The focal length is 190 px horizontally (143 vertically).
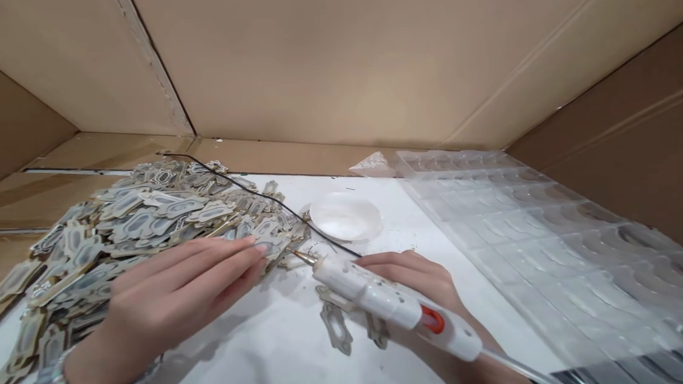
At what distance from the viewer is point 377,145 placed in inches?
23.25

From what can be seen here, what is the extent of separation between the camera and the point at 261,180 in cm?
37.3

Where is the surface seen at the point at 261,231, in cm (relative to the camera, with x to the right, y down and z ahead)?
(-10.6, 6.9, 23.6)

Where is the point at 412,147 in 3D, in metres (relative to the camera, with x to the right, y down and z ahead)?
(0.207, -0.178, 0.620)

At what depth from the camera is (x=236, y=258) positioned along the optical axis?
12.2 centimetres

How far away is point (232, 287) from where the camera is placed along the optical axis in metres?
0.134

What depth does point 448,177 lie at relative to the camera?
19.59 inches

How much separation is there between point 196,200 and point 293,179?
0.210m

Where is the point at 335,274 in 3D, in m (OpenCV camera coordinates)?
(-0.005, 0.077, 0.131)

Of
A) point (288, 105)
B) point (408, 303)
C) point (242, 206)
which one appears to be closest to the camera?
point (408, 303)

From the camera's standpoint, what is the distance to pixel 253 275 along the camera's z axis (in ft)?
0.487

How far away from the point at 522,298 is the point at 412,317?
301mm

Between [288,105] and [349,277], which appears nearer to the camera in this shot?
[349,277]

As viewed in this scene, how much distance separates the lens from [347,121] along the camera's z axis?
493 millimetres

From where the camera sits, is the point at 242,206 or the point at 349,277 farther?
the point at 242,206

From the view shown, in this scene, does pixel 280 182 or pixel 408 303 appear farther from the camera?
pixel 280 182

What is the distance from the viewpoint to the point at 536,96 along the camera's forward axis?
54.5 centimetres

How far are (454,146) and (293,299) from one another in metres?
0.692

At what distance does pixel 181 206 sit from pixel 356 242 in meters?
0.260

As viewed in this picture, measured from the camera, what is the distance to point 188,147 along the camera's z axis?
39.0 centimetres

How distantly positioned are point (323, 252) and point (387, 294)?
17.5cm

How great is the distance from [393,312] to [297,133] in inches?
19.48

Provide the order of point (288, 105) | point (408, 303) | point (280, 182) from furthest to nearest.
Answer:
1. point (288, 105)
2. point (280, 182)
3. point (408, 303)
